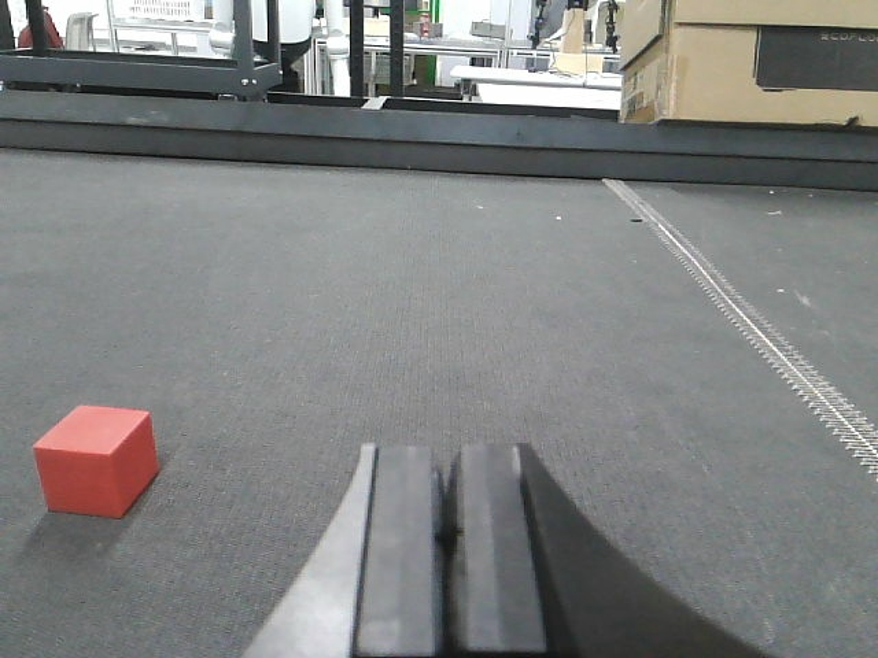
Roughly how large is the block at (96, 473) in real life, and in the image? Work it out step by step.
True size ≈ 5.1 cm
Edge pixels: (96, 406), (96, 516)
Apparent size = 516 − 406 = 110 px
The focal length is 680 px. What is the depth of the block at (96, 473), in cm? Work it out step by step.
Distance from the camera = focal length × true size / apparent size = 680 × 5.1 / 110 = 31.5 cm
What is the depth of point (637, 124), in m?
0.95
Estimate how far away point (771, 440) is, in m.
0.39
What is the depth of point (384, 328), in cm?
50.1
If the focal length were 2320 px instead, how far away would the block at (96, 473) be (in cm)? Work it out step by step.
Distance from the camera = focal length × true size / apparent size = 2320 × 5.1 / 110 = 107.6 cm
